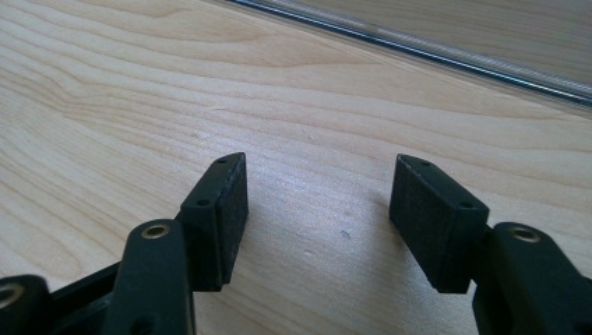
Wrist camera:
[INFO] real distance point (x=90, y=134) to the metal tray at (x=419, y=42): 15.7 cm
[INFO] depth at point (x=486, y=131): 12.5 cm
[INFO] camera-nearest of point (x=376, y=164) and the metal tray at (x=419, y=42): Point (x=376, y=164)
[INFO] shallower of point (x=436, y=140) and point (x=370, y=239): Point (x=370, y=239)
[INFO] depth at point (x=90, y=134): 12.3 cm
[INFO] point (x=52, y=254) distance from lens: 9.9 cm
